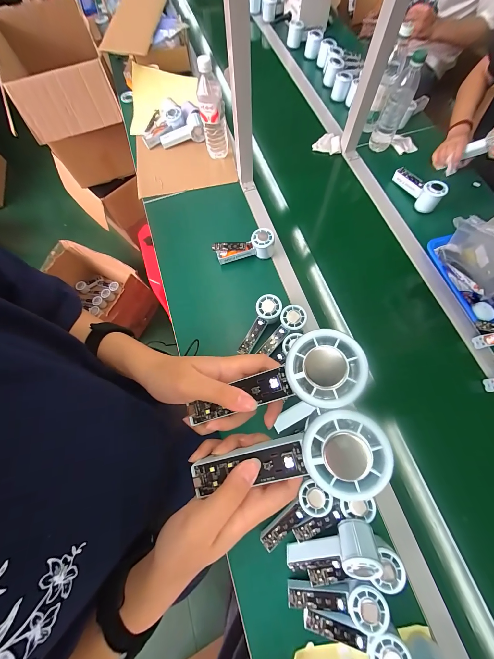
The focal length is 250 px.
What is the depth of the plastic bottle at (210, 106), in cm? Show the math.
Edges: (201, 54), (221, 158)
True span ≈ 29.0 cm
Span in pixels = √((221 − 201)² + (158 − 54)²) = 106 px
Distance = focal length × true span ÷ span in pixels = 250 × 29.0 ÷ 106 = 68.4 cm
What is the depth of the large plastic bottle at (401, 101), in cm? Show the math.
Edges: (423, 48), (375, 152)
True span ≈ 31.1 cm
Span in pixels = √((423 − 375)² + (152 − 48)²) = 115 px
Distance = focal length × true span ÷ span in pixels = 250 × 31.1 ÷ 115 = 67.6 cm
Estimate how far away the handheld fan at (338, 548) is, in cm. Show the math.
Edges: (286, 550), (381, 562)
True span ≈ 15.9 cm
Span in pixels = √((381 − 286)² + (562 − 550)²) = 96 px
Distance = focal length × true span ÷ span in pixels = 250 × 15.9 ÷ 96 = 41.4 cm
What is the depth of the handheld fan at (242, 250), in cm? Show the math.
Edges: (217, 259), (274, 240)
True span ≈ 15.2 cm
Span in pixels = √((274 − 217)² + (259 − 240)²) = 60 px
Distance = focal length × true span ÷ span in pixels = 250 × 15.2 ÷ 60 = 63.3 cm
